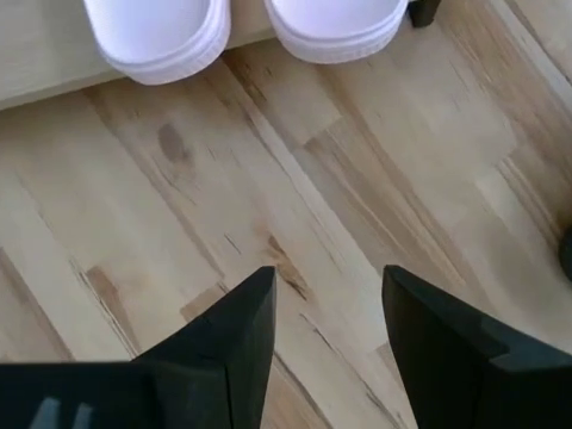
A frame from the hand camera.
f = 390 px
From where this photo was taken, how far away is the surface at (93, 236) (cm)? That's 29 centimeters.
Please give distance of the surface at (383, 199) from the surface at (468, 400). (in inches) roughly 8 inches
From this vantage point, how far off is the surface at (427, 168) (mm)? Around 260 millimeters.
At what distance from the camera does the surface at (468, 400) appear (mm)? Close to 62 millimeters.
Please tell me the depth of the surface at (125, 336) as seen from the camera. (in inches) 11 inches from the camera.
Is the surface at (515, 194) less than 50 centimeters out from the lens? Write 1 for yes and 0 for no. 1
